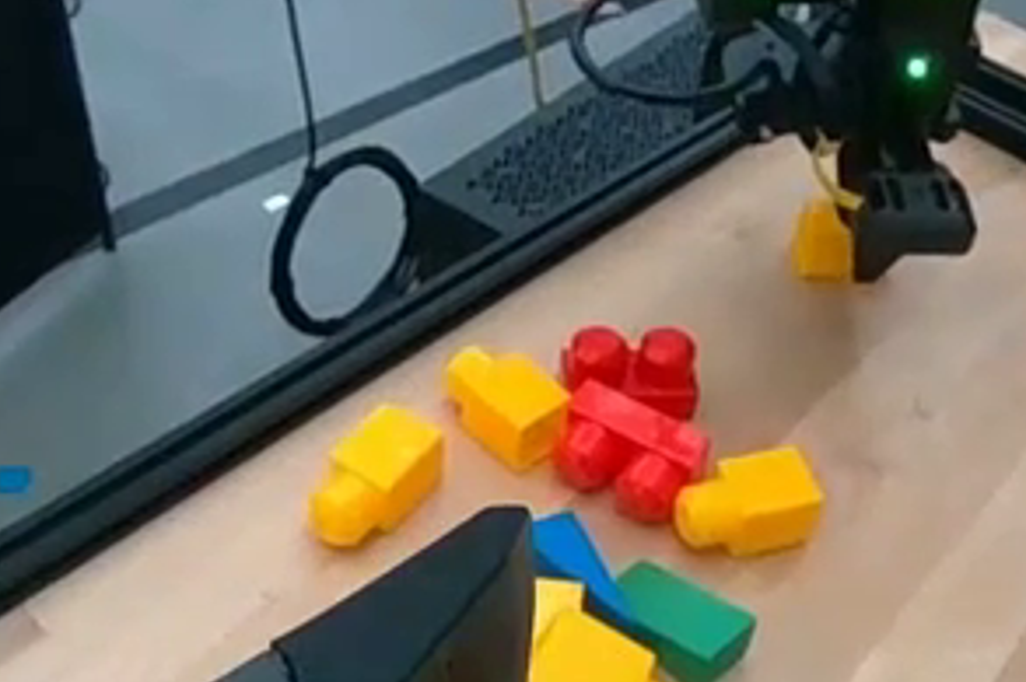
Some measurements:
Q1. Sweeping sideways from the photo's centre, which direction gets you to the edge without ever passing the green block @ <691, 627>, left or right?
A1. Left

Q2. Ranking the objects by how close they appear to the image's bottom edge, closest first, does the green block @ <691, 627> rank above the red block @ <628, 449>?
A2. Yes

